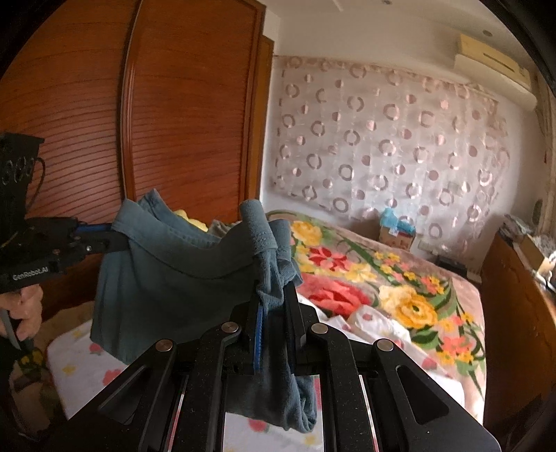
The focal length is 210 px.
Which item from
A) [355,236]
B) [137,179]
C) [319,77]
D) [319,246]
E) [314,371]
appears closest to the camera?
[314,371]

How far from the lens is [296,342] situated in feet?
0.248

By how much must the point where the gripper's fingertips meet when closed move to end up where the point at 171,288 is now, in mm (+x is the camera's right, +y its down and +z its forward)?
(-83, 10, 26)

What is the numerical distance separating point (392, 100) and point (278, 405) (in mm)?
1951

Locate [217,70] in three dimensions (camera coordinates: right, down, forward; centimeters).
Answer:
(-25.9, -75.1, 77.9)

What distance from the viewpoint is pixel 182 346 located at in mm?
72

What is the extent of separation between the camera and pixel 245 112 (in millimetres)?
1047

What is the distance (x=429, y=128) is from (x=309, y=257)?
1446mm

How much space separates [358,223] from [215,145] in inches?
57.35

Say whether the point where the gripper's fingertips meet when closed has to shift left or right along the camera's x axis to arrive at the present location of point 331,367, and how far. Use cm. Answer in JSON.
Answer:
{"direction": "right", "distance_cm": 1.9}

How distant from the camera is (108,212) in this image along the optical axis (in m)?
0.646

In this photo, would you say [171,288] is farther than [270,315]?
Yes

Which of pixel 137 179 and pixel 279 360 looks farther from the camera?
pixel 137 179

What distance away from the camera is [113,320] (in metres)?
0.138

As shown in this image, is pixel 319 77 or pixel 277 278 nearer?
pixel 277 278

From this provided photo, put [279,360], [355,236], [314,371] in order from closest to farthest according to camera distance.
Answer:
[314,371] < [279,360] < [355,236]

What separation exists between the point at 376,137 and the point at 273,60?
4.256 feet

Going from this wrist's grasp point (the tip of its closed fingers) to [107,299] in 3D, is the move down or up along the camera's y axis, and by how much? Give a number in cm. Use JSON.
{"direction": "down", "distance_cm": 2.6}

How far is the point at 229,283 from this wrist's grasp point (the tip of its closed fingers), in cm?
3.5

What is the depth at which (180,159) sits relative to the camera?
0.834m

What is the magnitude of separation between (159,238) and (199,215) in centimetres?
92.2

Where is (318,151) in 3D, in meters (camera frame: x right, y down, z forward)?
(0.424, -0.728, 1.854)

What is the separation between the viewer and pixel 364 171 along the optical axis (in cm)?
169.6

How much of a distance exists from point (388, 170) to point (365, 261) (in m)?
0.982

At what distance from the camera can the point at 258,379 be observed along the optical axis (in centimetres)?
9.3

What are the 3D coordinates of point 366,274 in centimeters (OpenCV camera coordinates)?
(45.7, 21.6, 95.7)

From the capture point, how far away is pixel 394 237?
1.503 m
